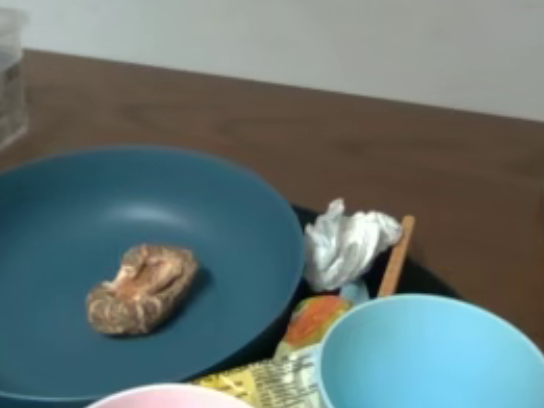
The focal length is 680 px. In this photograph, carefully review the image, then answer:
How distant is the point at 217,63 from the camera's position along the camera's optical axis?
66.5cm

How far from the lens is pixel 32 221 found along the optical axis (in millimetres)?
399

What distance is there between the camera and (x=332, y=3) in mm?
598

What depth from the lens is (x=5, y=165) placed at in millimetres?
505

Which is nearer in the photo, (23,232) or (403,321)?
(403,321)

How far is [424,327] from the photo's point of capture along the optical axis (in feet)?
0.796

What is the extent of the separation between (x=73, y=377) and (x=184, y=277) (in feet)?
0.240

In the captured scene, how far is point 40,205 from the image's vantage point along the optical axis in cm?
40.2

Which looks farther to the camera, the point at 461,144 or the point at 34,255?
the point at 461,144

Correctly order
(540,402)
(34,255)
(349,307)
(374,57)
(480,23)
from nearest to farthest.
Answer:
(540,402) → (349,307) → (34,255) → (480,23) → (374,57)

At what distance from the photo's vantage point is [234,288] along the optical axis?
14.38 inches

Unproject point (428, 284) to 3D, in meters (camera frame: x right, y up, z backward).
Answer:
(0.080, -0.041, -0.355)

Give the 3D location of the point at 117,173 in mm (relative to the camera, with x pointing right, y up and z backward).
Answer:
(-96, 19, -417)

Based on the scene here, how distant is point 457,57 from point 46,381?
0.433 m

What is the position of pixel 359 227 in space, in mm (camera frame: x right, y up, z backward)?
(45, -12, -350)

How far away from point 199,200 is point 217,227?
0.022 metres

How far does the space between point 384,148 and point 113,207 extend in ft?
0.760

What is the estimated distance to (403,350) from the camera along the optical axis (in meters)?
0.248

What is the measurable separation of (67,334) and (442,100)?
1.320 feet

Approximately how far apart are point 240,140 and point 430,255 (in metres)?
0.194

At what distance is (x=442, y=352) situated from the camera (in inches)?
9.60

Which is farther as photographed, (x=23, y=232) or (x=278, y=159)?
(x=278, y=159)

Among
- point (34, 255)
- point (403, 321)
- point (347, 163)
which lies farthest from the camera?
point (347, 163)
